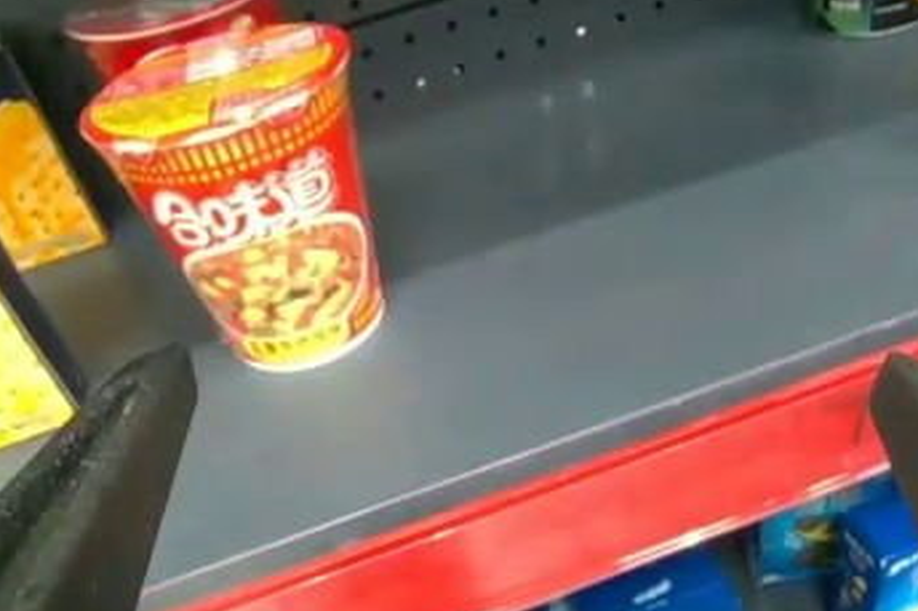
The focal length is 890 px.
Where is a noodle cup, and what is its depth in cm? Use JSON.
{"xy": [238, 188], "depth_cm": 28.0}
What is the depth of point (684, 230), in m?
0.367
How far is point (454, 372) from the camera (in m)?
0.325
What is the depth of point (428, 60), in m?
0.486
